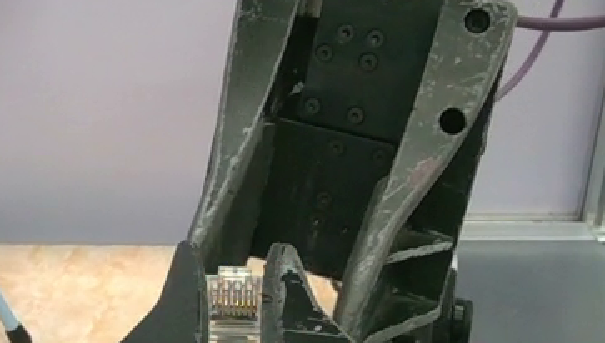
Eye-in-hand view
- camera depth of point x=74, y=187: 89.1 centimetres
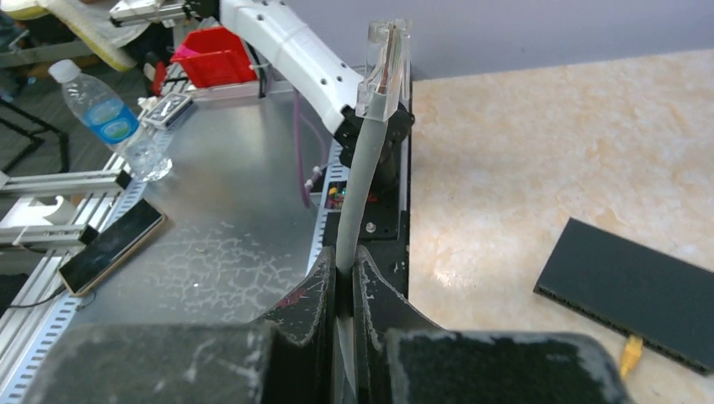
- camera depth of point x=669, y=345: 33.2 centimetres
